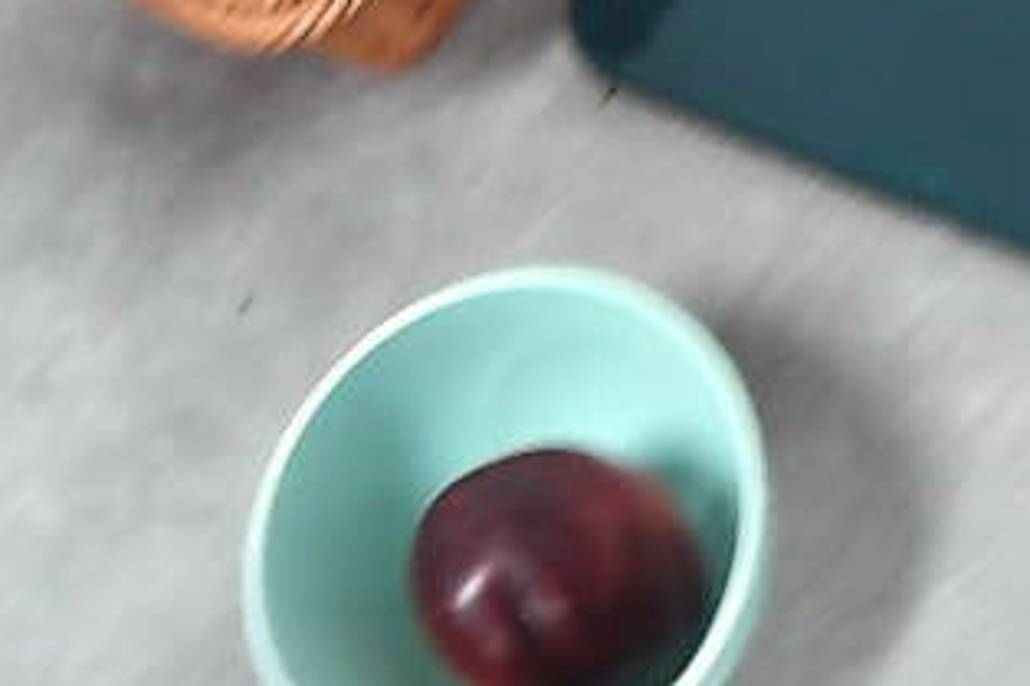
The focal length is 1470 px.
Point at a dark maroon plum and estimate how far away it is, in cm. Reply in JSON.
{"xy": [556, 556], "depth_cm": 30.5}
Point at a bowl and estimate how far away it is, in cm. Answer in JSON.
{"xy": [519, 359], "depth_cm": 35.6}
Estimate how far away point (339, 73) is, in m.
0.454
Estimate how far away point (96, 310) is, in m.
0.452
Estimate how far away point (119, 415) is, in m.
0.434
